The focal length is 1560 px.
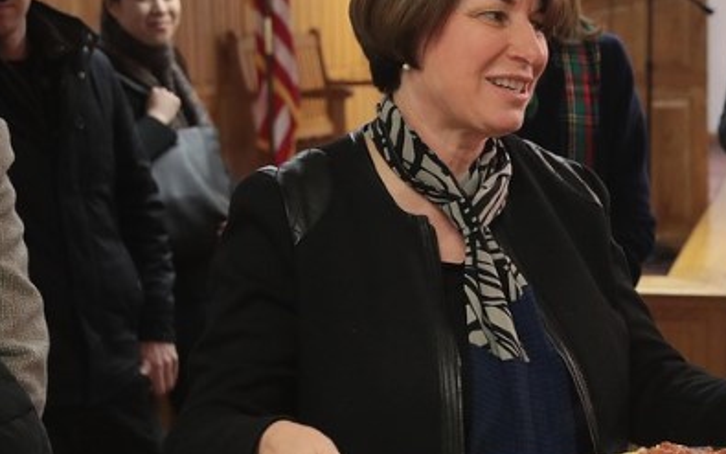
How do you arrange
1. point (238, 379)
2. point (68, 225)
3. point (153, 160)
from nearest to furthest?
point (238, 379) → point (68, 225) → point (153, 160)

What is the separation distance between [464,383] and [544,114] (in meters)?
1.44

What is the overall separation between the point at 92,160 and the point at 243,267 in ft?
4.46

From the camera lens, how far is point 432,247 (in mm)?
1745

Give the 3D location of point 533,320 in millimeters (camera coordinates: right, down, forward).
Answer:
(193, 106, 1757)

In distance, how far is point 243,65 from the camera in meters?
7.86

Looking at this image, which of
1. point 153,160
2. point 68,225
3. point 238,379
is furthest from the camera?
point 153,160

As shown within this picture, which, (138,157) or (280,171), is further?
(138,157)

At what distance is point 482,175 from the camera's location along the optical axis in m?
1.83

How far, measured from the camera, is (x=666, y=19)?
8.79m

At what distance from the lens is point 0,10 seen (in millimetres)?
2890

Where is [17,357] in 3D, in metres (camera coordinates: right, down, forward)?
(-0.42, 0.16, 1.92)

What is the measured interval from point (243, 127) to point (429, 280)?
6.38 m

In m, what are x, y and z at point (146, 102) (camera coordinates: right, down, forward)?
(-0.56, -0.32, 4.06)

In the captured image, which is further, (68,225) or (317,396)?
(68,225)

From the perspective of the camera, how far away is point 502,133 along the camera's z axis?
179 centimetres

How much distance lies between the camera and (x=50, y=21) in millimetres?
2993

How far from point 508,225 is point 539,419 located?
24cm

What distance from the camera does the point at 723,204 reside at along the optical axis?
775 cm

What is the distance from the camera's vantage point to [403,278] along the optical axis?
1.72m

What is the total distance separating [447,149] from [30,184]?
1.31 metres

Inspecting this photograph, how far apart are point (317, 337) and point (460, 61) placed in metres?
0.35

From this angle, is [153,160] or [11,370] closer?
[11,370]
